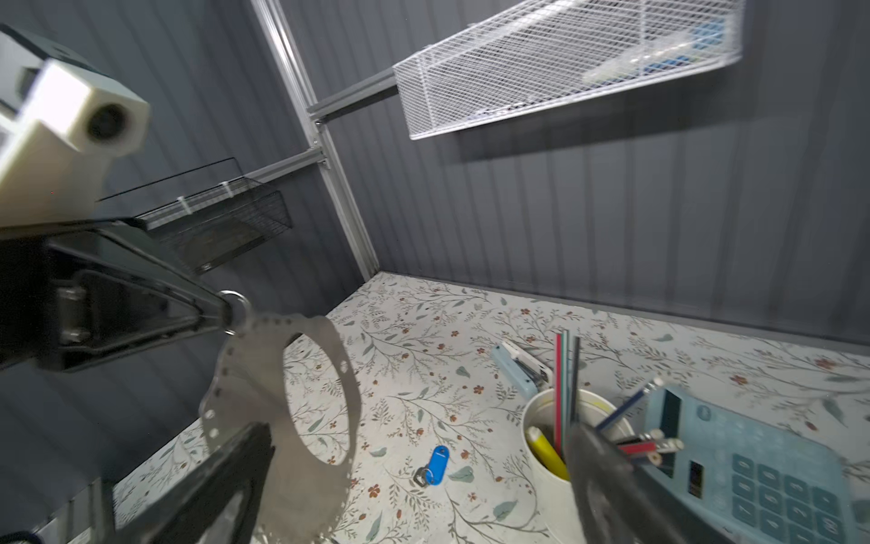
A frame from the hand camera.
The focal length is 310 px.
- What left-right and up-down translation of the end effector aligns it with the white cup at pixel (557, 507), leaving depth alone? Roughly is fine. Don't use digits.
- Right: one hundred twenty-nine millimetres, down: two hundred twenty-three millimetres.
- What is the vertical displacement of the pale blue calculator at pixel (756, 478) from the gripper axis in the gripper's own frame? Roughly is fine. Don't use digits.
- Down: two hundred ten millimetres.
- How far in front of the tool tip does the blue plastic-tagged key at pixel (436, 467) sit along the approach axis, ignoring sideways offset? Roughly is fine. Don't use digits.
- One hundred eighty-seven millimetres.
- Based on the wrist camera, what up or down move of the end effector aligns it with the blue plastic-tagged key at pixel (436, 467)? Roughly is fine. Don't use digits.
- Down: three hundred twenty millimetres.
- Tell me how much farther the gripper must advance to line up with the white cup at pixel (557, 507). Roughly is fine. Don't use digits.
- Ninety-two millimetres.
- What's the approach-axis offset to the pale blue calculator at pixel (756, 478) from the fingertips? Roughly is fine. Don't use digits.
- One hundred seven millimetres.
